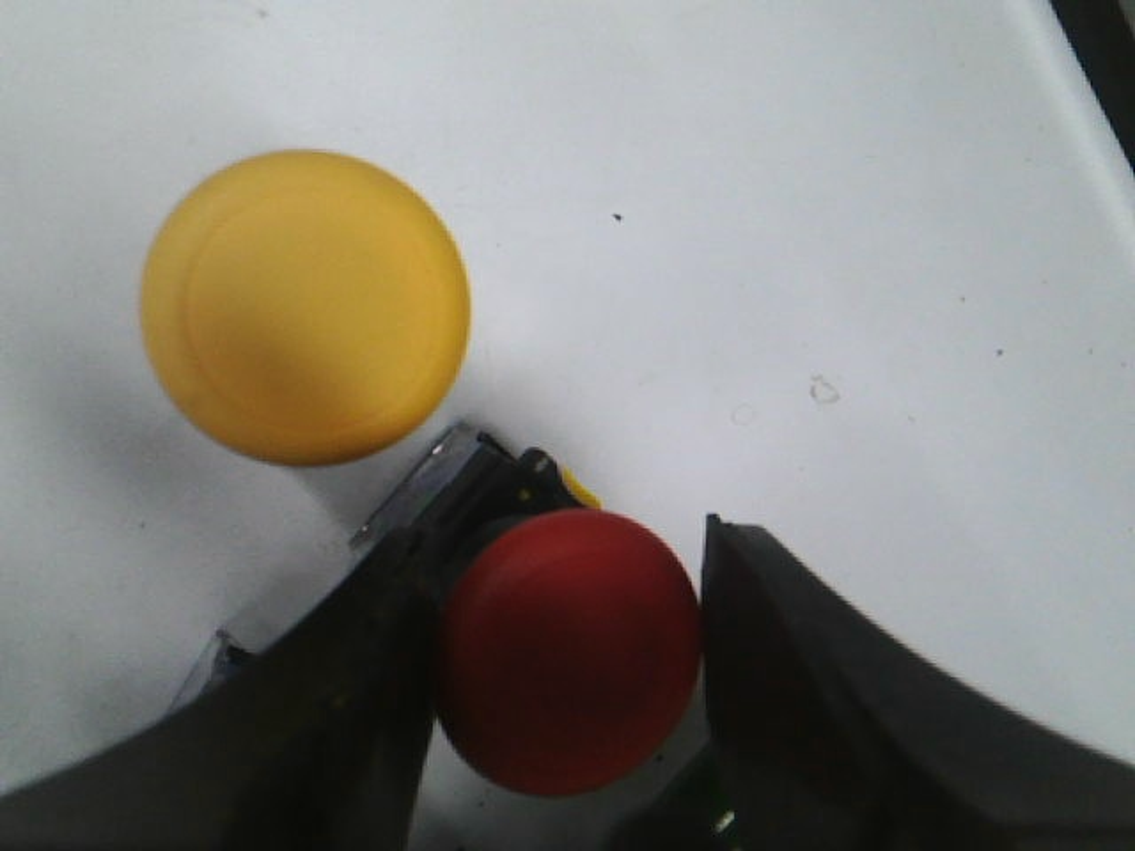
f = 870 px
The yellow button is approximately thirty-seven millimetres in width.
